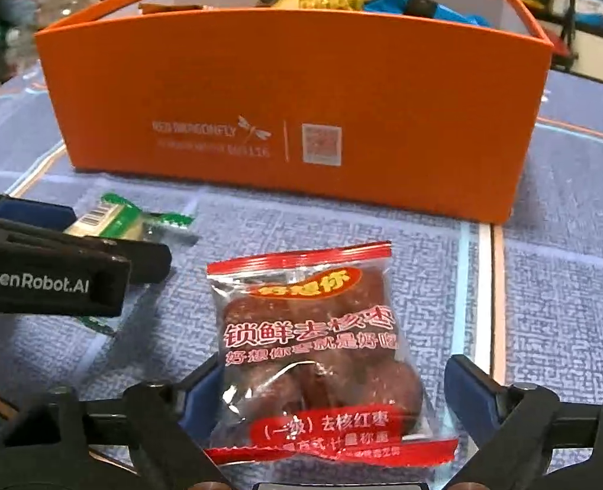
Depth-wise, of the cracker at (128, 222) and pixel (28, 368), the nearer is pixel (28, 368).
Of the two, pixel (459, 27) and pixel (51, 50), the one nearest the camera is pixel (459, 27).
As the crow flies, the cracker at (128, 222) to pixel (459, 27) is 17.2 cm.
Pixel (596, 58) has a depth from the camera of 110.1 cm.
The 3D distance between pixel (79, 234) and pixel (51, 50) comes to 11.9 cm.
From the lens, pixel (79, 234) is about 20.1 cm away.
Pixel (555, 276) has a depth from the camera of 19.0 cm.
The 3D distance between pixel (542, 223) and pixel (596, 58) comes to 133.6 cm.
